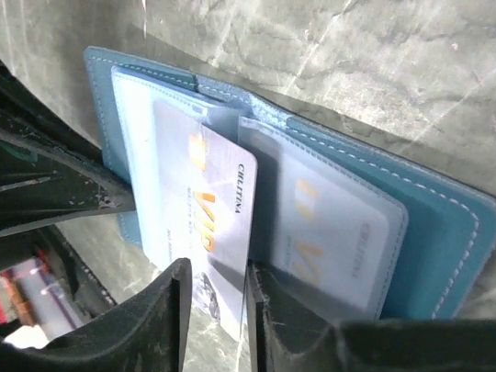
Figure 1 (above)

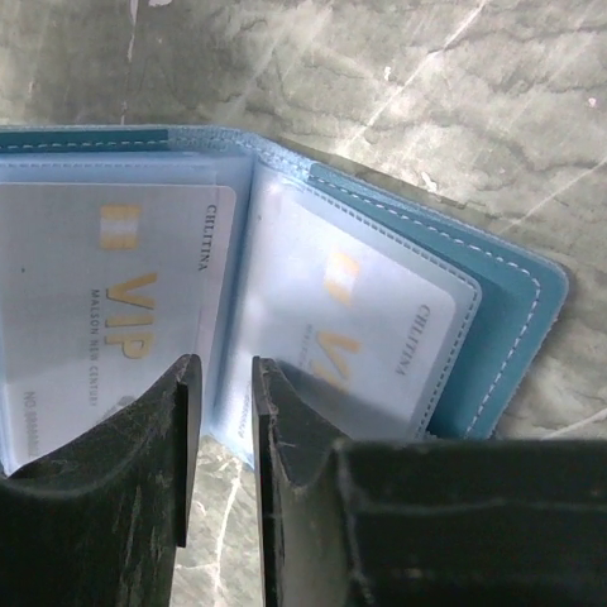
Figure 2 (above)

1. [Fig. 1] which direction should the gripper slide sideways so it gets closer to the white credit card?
right
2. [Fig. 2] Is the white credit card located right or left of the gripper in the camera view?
left
